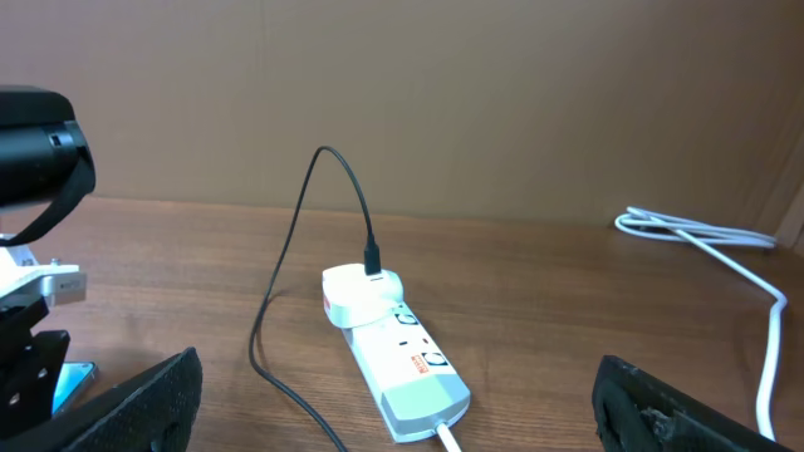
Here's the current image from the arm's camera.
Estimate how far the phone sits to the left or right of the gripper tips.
left 25.1 cm
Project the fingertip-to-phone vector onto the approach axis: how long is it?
16.3 cm
